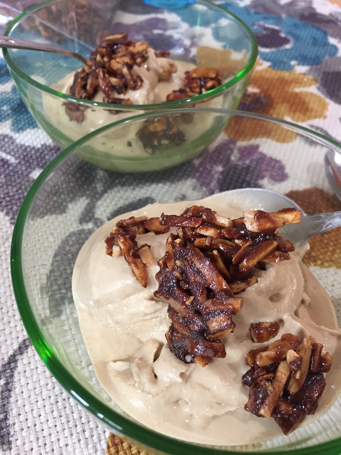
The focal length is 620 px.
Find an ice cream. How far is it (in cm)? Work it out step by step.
Pixel: (126, 89)
Opposite edges: (45, 110), (230, 69)
Apparent span = sqrt((230 - 45)^2 + (110 - 69)^2) = 189 px
Actual span ≈ 9.0 cm
Depth = focal length * actual span / apparent span = 620 * 9.0 / 189 = 29.5 cm
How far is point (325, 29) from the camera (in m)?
0.432
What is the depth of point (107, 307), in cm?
22.6
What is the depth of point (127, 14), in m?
0.376
